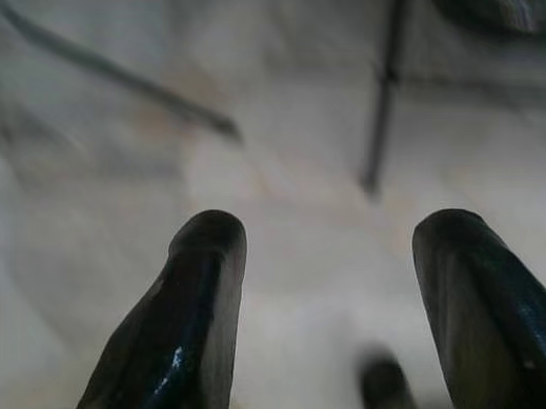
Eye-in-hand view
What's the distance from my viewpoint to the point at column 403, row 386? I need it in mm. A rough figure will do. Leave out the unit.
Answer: 588
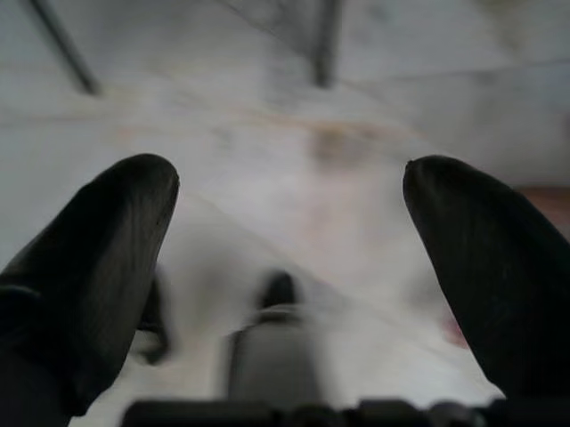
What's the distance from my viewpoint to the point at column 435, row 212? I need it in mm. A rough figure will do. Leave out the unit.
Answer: 88
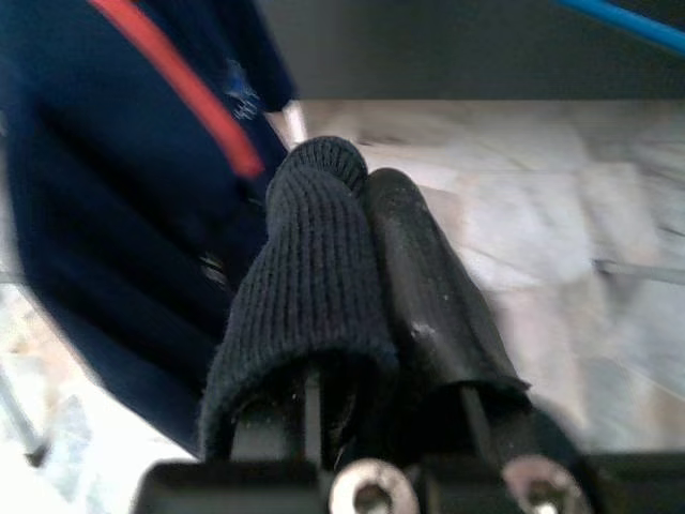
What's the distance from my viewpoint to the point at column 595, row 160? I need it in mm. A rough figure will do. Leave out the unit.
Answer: 1059
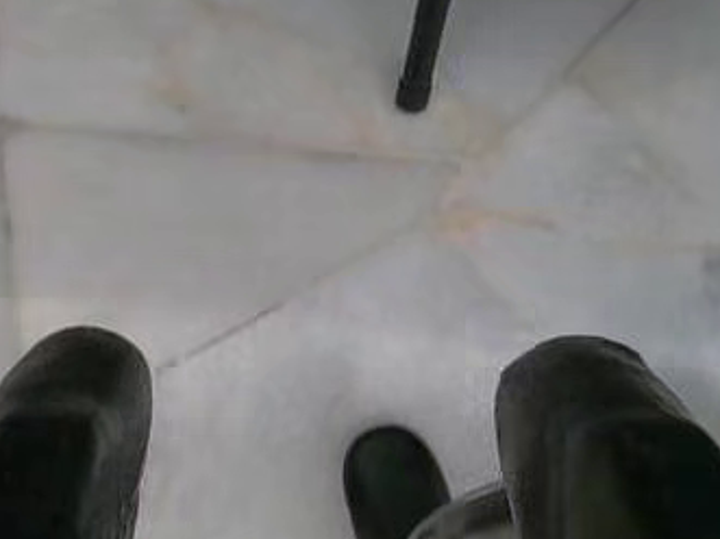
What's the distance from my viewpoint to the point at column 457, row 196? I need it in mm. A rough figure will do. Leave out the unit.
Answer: 647
